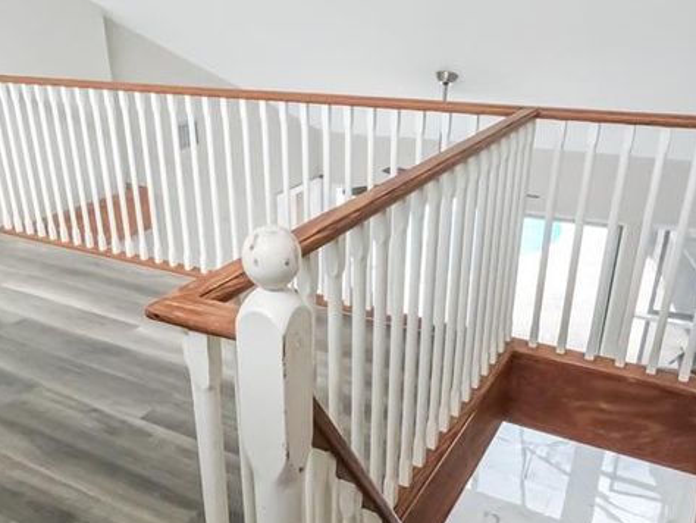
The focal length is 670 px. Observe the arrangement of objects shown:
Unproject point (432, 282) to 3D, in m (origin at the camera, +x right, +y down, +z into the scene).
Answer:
(0.24, 0.07, 1.94)

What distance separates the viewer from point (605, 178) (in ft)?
18.5

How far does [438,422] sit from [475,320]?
0.40m

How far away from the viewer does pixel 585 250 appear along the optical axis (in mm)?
8628

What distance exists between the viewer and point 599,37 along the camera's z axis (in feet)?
12.2

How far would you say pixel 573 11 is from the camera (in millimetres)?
3565

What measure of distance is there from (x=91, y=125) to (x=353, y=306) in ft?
12.6

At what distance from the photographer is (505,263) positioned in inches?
108

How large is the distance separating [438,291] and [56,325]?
185 cm

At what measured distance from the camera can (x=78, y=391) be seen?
247 cm

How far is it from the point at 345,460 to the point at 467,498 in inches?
160

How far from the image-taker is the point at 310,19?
433 centimetres

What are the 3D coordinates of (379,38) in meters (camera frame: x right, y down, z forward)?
(0.18, -1.37, 4.33)

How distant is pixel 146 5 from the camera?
15.2 feet

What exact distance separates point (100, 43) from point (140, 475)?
3.93m

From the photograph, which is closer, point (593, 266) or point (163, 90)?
point (163, 90)

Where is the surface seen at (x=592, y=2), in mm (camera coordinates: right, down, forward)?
(1168, -1238, 3458)

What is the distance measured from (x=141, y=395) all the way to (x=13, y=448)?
1.60 ft

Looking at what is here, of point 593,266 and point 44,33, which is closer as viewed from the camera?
point 44,33

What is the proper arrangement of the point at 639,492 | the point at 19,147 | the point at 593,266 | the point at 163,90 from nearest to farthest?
the point at 163,90 → the point at 19,147 → the point at 639,492 → the point at 593,266

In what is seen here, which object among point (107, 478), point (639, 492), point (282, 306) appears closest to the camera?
point (282, 306)

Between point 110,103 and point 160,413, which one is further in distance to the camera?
point 110,103

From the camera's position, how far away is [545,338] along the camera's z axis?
8.02 meters
